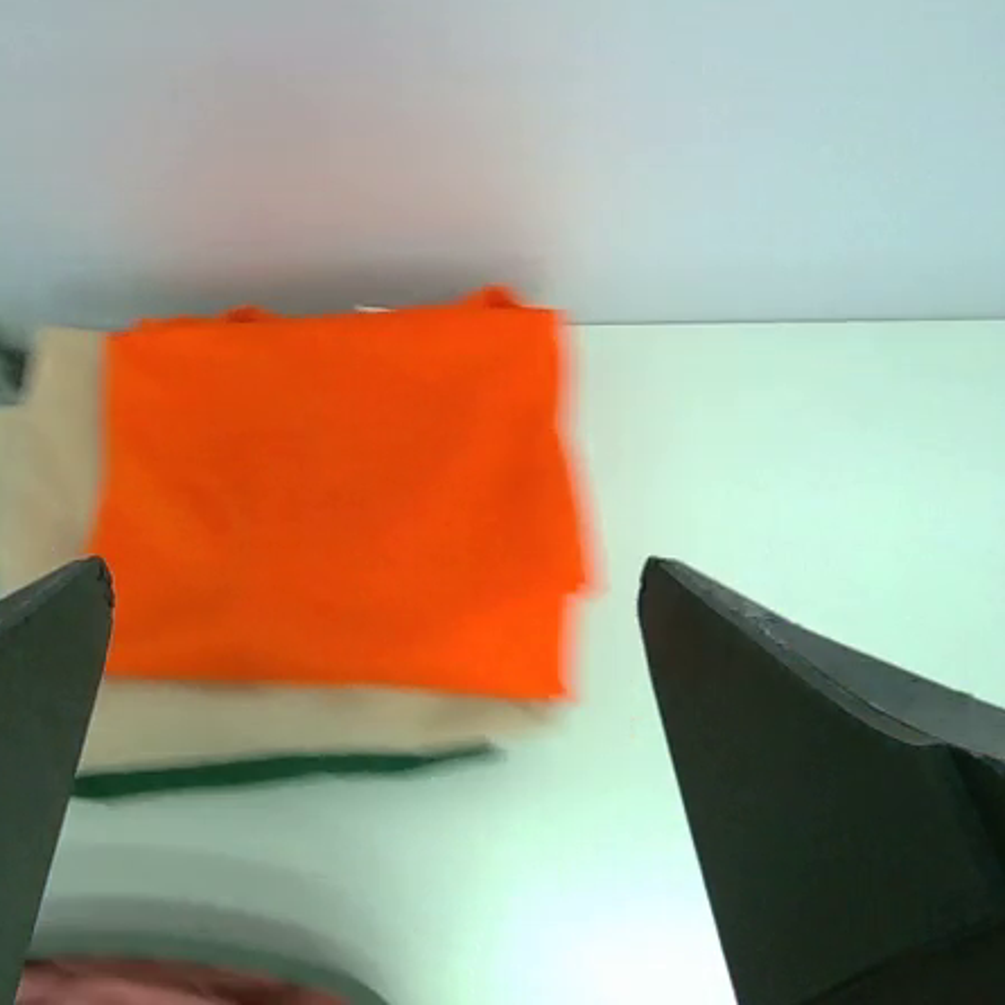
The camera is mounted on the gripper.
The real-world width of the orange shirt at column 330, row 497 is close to 23 cm.
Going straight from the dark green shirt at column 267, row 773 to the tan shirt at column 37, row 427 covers 22 cm.
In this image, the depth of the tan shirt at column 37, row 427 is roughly 47 cm.
